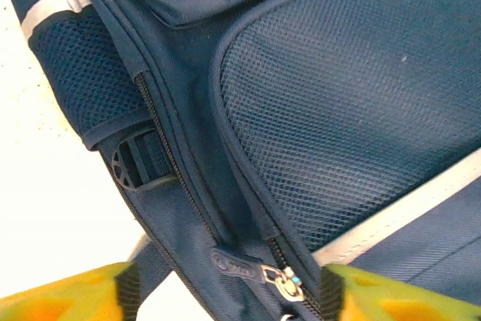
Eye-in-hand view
Question: How far are you from the black buckle at x=128, y=165? Measure from the fingertips.
Answer: 10.2 cm

